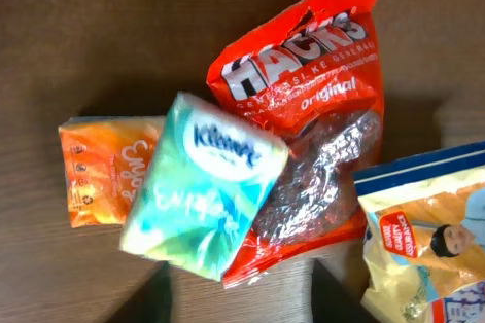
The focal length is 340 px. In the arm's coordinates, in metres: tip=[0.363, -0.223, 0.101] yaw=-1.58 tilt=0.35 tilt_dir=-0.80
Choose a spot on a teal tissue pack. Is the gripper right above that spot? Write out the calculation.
Teal tissue pack: at (218, 159)
Spot straight below the gripper: (213, 213)
Offset right in the image ≈ 0.002 m
Offset up in the image ≈ 0.024 m
Image right, in the arm's axes = (cos(yaw), sin(yaw)) = (cos(-1.58), sin(-1.58)) = (-0.009, -1.000)
Image up, in the arm's axes = (-sin(yaw), cos(yaw)) = (1.000, -0.009)
Move = offset right × image right + offset up × image up = 0.002 × (-0.009, -1.000) + 0.024 × (1.000, -0.009) = (0.024, -0.002) m
Goal = tip + move = (0.363, -0.223) + (0.024, -0.002) = (0.387, -0.225) m
Length of the move = √(0.024² + (-0.002)²) = 0.024 m
Lined up (within 0.02 m)? 0.024 ≥ 0.02, so no
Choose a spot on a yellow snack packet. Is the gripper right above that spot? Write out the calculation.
Yellow snack packet: at (459, 201)
Spot straight below the gripper: (213, 213)
Offset right in the image ≈ 0.138 m
Offset up in the image ≈ -0.008 m (measured in the arm's xy plane; from this camera angle, the point appears above the landing spot)
Image right, in the arm's axes = (cos(yaw), sin(yaw)) = (cos(-1.58), sin(-1.58)) = (-0.009, -1.000)
Image up, in the arm's axes = (-sin(yaw), cos(yaw)) = (1.000, -0.009)
Move = offset right × image right + offset up × image up = 0.138 × (-0.009, -1.000) + (-0.008) × (1.000, -0.009) = (-0.009, -0.138) m
Goal = tip + move = (0.363, -0.223) + (-0.009, -0.138) = (0.354, -0.361) m
Length of the move = √((-0.009)² + (-0.138)²) = 0.138 m
Lined up (within 0.02 m)? 0.138 ≥ 0.02, so no
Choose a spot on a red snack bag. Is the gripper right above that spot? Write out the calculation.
Red snack bag: at (295, 76)
Spot straight below the gripper: (213, 213)
Offset right in the image ≈ 0.043 m
Offset up in the image ≈ 0.057 m
Image right, in the arm's axes = (cos(yaw), sin(yaw)) = (cos(-1.58), sin(-1.58)) = (-0.009, -1.000)
Image up, in the arm's axes = (-sin(yaw), cos(yaw)) = (1.000, -0.009)
Move = offset right × image right + offset up × image up = 0.043 × (-0.009, -1.000) + 0.057 × (1.000, -0.009) = (0.057, -0.044) m
Goal = tip + move = (0.363, -0.223) + (0.057, -0.044) = (0.420, -0.267) m
Length of the move = √(0.057² + (-0.044)²) = 0.072 m
Lined up (within 0.02 m)? 0.072 ≥ 0.02, so no
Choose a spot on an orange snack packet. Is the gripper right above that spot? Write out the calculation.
Orange snack packet: at (109, 144)
Spot straight below the gripper: (213, 213)
Offset right in the image ≈ -0.043 m
Offset up in the image ≈ 0.028 m
Image right, in the arm's axes = (cos(yaw), sin(yaw)) = (cos(-1.58), sin(-1.58)) = (-0.009, -1.000)
Image up, in the arm's axes = (-sin(yaw), cos(yaw)) = (1.000, -0.009)
Move = offset right × image right + offset up × image up = -0.043 × (-0.009, -1.000) + 0.028 × (1.000, -0.009) = (0.028, 0.043) m
Goal = tip + move = (0.363, -0.223) + (0.028, 0.043) = (0.391, -0.180) m
Length of the move = √(0.028² + 0.043²) = 0.051 m
Lined up (within 0.02 m)? 0.051 ≥ 0.02, so no
